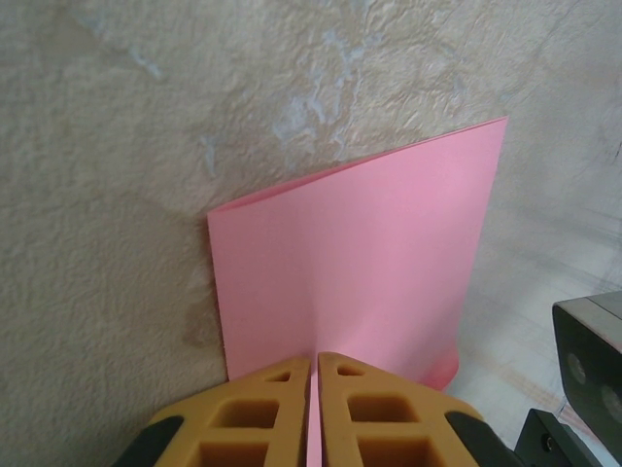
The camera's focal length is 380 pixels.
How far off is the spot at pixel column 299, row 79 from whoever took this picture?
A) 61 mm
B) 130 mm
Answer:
A) 61 mm
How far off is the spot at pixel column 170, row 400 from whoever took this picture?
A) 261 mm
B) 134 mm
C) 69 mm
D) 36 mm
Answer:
C) 69 mm
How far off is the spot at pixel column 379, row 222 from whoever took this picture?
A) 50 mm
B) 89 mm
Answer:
B) 89 mm
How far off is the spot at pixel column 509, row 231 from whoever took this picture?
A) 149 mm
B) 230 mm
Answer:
A) 149 mm
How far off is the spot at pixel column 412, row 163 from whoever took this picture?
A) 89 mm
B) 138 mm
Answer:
A) 89 mm
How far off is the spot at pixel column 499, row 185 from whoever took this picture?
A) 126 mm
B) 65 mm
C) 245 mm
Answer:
A) 126 mm
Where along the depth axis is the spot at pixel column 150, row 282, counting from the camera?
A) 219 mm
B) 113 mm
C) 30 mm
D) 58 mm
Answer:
D) 58 mm
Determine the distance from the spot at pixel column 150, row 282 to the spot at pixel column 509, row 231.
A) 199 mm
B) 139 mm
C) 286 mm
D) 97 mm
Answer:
B) 139 mm
